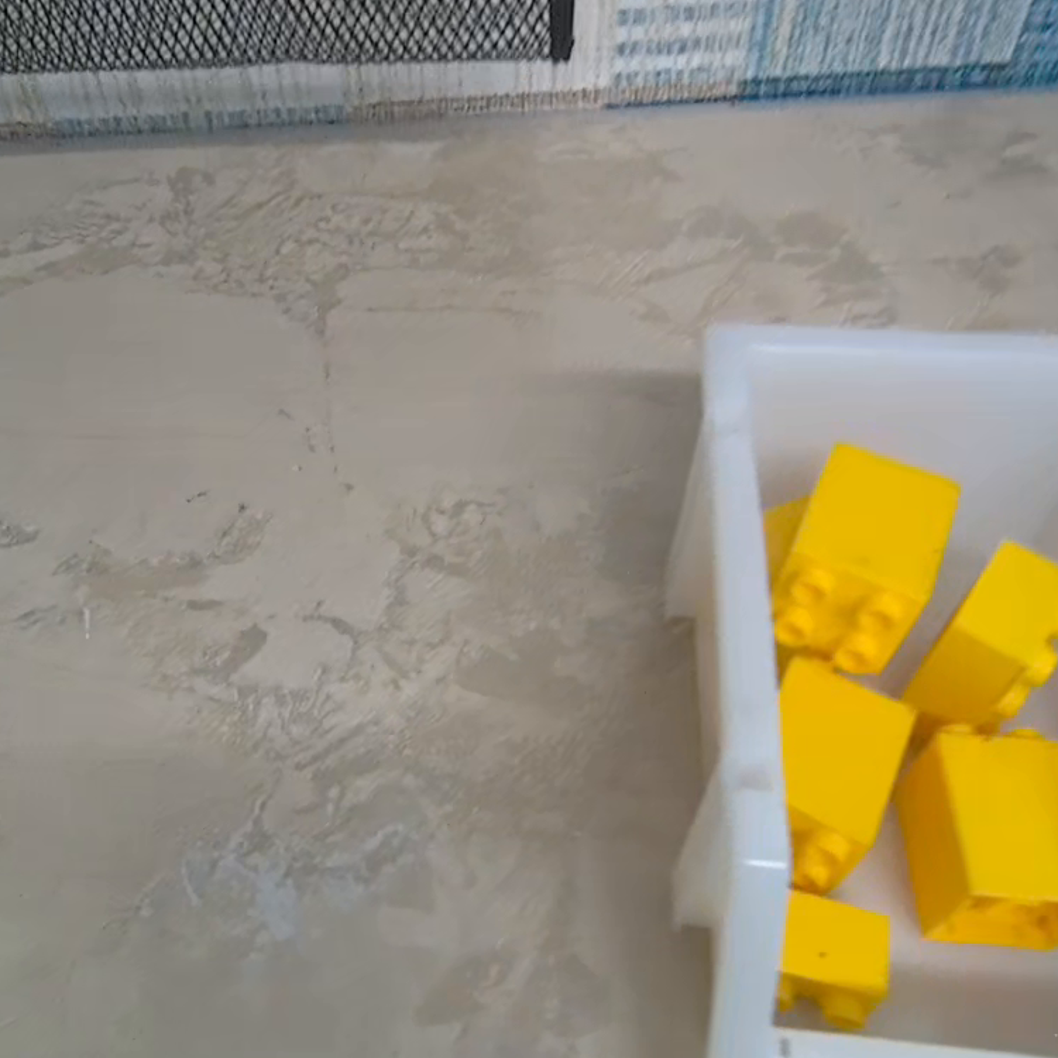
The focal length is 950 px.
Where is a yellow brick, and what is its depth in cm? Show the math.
Pixel: (992, 800)
Edges: (986, 735), (1026, 948)
Span in the image = sqrt((1026 - 986)^2 + (948 - 735)^2) = 217 px
Real span ≈ 4.9 cm
Distance = focal length * real span / span in the image = 950 * 4.9 / 217 = 21.5 cm
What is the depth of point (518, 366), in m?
0.362
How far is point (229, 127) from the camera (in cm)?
47.1
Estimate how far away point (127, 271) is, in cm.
41.3
